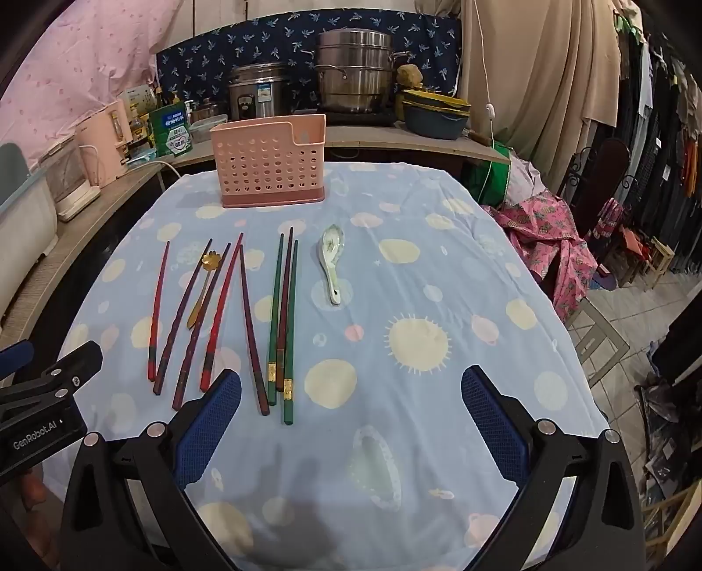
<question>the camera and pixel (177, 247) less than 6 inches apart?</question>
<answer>Nope.</answer>
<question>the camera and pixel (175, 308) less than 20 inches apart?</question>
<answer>Yep.</answer>
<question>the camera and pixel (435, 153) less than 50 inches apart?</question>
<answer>Yep.</answer>
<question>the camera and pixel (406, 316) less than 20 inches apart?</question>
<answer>Yep.</answer>
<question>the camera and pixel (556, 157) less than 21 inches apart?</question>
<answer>Nope.</answer>
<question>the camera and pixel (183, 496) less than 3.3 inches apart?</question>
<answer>Yep.</answer>
